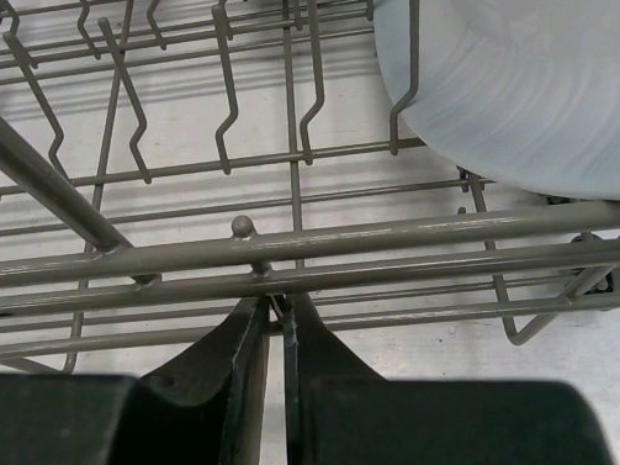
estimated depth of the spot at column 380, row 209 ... 10.8 inches.
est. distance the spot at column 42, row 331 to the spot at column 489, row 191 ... 10.2 inches.
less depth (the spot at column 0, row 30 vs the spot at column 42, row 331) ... The spot at column 42, row 331.
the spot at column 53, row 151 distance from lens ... 11.7 inches.
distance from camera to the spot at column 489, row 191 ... 10.7 inches.
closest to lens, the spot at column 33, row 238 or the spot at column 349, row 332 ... The spot at column 349, row 332.
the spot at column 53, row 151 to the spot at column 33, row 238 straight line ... 2.2 inches.
